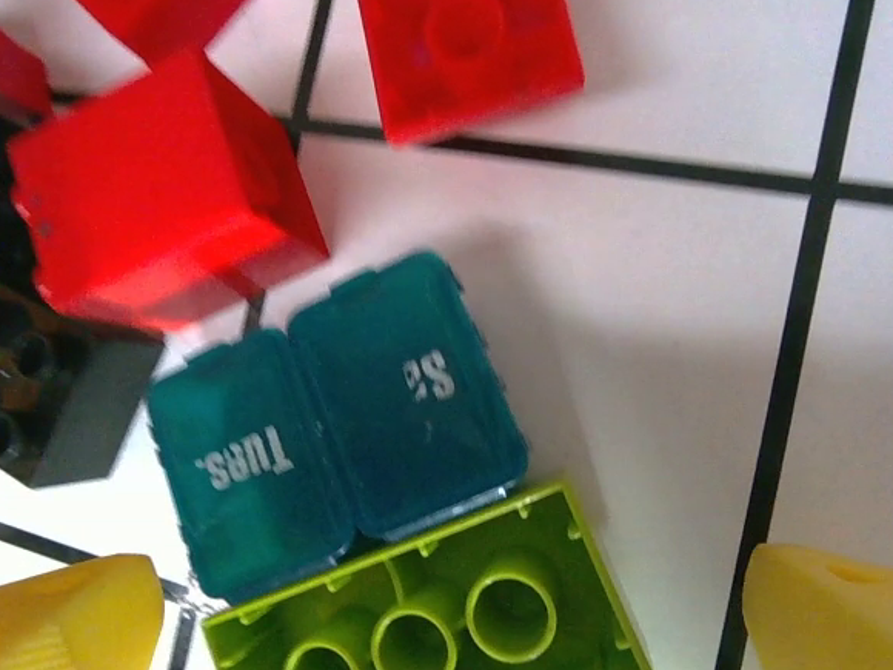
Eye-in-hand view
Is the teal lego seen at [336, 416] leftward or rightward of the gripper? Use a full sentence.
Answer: Compared with the jaws, the teal lego seen at [336, 416] is off to the left.
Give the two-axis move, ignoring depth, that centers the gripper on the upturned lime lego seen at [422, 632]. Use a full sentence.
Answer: Depth aside, aligning with the upturned lime lego seen at [422, 632] needs a move of 0.2 in left and 0.5 in down.
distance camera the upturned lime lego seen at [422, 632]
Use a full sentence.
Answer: The range from the camera to the upturned lime lego seen at [422, 632] is 3.9 in.
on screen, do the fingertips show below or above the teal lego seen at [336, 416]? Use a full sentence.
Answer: The fingertips appear below the teal lego seen at [336, 416] in the image.
